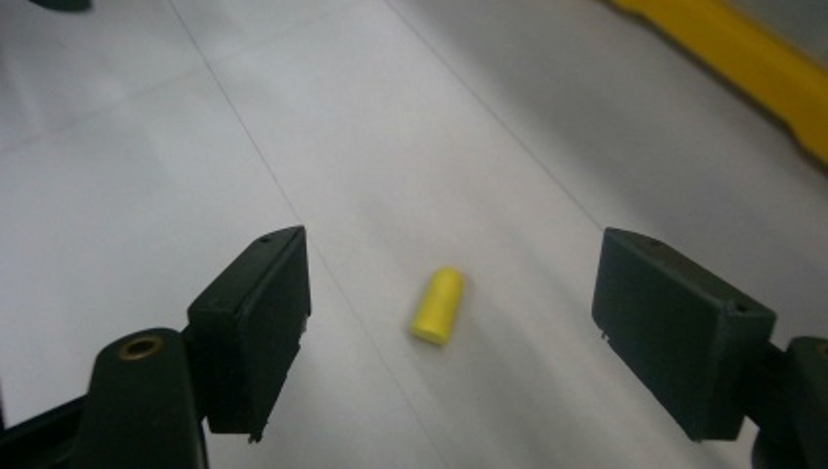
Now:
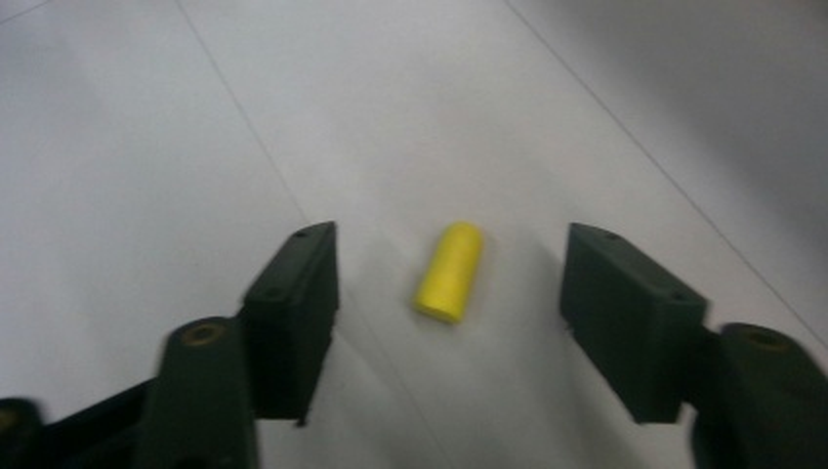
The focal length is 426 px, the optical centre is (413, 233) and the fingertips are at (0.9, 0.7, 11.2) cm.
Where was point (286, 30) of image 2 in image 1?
[311, 121]
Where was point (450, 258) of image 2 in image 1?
[439, 293]
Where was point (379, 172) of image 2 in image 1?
[384, 229]
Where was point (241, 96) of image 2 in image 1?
[276, 171]
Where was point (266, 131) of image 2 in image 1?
[295, 198]
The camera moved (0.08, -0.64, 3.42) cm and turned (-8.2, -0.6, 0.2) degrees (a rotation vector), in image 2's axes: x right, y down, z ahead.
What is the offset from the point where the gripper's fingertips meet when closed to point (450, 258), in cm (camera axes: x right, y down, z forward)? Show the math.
Match in image 1: (439, 293)
Lens distortion: small
Corrected for the turn = (439, 293) rotated by (8.2, 0.6, -0.2) degrees = (443, 232)
Parallax in y = 232 - 258 = -26 px
Pixels from centre = 232 - 233 = -1 px
Depth = (focal length × move down - pixels from centre × move ahead) / parallax = (426 × (-0.64) - (-1) × 3.42) / (-26) = (-272.64 - (-3.42)) / (-26) = -269.22 / (-26) = 10.4 cm
Right of the camera = (x - centre x) × depth / focal length = (450 - 413) × 10.4 / 426 = 0.9 cm
Down from the camera = (y - centre y) × depth / focal length = (258 - 233) × 10.4 / 426 = 0.6 cm
Offset = (right, down, depth) - fingertips = (0.9, 0.6, 10.4) - (0.9, 0.7, 11.2) = (0.0, -0.1, -0.8) cm
Between the fingers? yes
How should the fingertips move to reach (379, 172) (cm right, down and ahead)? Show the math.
Match in image 1: (384, 229)
Lens distortion: small
Corrected for the turn = (384, 229) rotated by (8.2, 0.6, -0.2) degrees = (388, 168)
Parallax in x = 388 - 379 = 9 px, too small to triangulate
Depth ≈ 12.3 cm
Right of the camera = (x - centre x) × depth / focal length = (379 - 413) × 12.3 / 426 = -1.0 cm
Down from the camera = (y - centre y) × depth / focal length = (172 - 233) × 12.3 / 426 = -1.8 cm
Offset = (right, down, depth) - fingertips = (-1.0, -1.8, 12.3) - (0.9, 0.7, 11.2) = (-1.9, -2.5, 1.1) cm
Between the fingers? no
